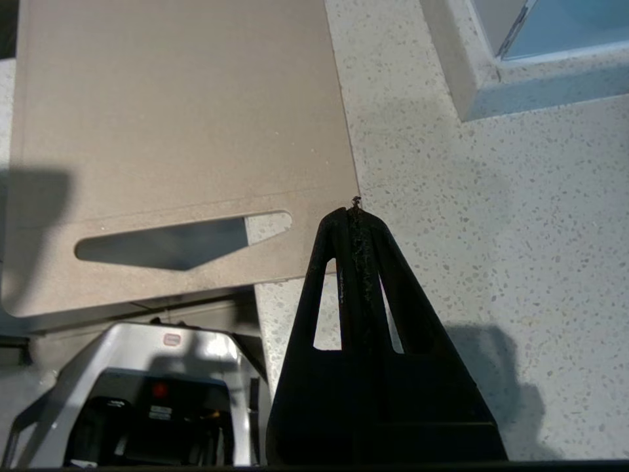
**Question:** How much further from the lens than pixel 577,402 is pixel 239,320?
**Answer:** 85.3cm

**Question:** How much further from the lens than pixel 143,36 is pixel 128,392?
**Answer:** 47.2cm

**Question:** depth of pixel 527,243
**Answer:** 28.8cm

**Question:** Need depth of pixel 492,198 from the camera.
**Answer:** 29.7cm

